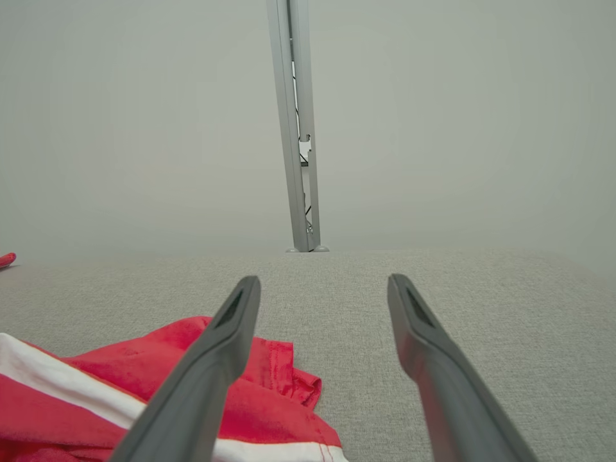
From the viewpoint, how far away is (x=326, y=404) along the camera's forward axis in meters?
0.217

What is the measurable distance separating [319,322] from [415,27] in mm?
584

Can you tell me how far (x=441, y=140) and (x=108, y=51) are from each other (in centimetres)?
69.4

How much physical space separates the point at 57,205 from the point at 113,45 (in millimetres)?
402

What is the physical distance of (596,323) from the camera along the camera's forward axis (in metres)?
0.284

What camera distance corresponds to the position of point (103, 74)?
669 mm

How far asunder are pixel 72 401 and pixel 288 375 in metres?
0.135

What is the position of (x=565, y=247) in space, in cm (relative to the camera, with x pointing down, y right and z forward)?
(3.8, 62.0, 72.7)

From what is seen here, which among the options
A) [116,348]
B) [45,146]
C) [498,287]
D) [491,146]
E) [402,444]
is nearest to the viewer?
[402,444]

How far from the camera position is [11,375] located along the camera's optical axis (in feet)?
0.663

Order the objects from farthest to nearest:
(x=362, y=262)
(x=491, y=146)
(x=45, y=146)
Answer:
(x=45, y=146), (x=491, y=146), (x=362, y=262)

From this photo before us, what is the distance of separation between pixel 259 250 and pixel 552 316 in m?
0.622

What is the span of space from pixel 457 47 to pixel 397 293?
679 millimetres

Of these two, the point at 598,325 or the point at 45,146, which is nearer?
the point at 598,325

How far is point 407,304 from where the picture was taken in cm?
8.7

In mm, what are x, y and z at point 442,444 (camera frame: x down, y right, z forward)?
(45, 28, 61)

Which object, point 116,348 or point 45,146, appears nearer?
point 116,348

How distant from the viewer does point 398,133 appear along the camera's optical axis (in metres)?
0.675

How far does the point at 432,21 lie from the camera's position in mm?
595

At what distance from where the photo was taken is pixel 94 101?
68.9 centimetres

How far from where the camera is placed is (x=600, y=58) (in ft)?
1.907

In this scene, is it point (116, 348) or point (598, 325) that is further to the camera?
point (598, 325)

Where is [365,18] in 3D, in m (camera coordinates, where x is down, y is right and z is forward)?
(-0.391, 0.106, 0.605)
